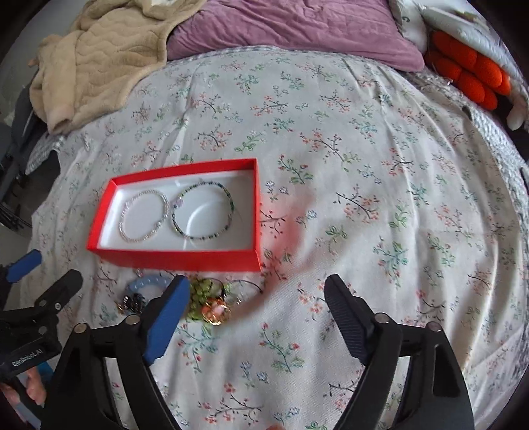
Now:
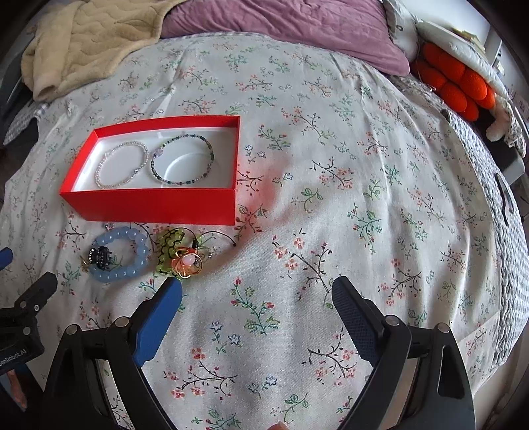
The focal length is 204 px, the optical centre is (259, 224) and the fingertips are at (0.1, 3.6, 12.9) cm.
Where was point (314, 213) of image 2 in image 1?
[339, 254]
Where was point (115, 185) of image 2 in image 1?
[140, 239]
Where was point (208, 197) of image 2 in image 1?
[230, 257]
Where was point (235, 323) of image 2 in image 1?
[263, 362]
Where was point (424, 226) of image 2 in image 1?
[452, 249]
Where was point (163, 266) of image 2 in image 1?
[194, 313]
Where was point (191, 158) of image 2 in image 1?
[212, 208]
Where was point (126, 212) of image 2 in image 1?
[154, 263]
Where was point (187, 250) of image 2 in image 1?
[216, 302]
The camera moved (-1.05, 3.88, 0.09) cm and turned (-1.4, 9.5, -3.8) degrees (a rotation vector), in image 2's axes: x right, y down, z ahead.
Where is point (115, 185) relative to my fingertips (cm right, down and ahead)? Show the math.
In image 1: (140, 239)
Lens distortion: too large to triangulate
Depth ≈ 15.8 cm
Right of the camera ≈ -13.9 cm
Down from the camera ≈ -3.8 cm
Offset = (right, down, depth) - fingertips = (-13.9, -3.8, 15.8) - (0.1, 3.6, 12.9) = (-14.0, -7.4, 2.9) cm
Between the fingers? no
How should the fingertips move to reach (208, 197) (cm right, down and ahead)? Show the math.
In image 1: (230, 257)
Lens distortion: small
With the camera's turn undone = (230, 257) rotated by (1.4, -9.5, 3.8) degrees = (192, 250)
Disparity in y = 250 - 197 = 53 px
Pixels from centre = 250 - 224 = 26 px
Depth = (focal length * move down - pixels from centre * move ahead) / disparity = (204 * 3.88 - 26 * 0.09) / 53 = (791.52 - 2.34) / 53 = 789.18 / 53 = 14.9 cm
Right of the camera = (x - centre x) * depth / focal length = (208 - 259) * 14.9 / 204 = -3.7 cm
Down from the camera = (y - centre y) * depth / focal length = (197 - 224) * 14.9 / 204 = -2.0 cm
Offset = (right, down, depth) - fingertips = (-3.7, -2.0, 14.9) - (0.1, 3.6, 12.9) = (-3.8, -5.6, 2.0) cm
Between the fingers? no
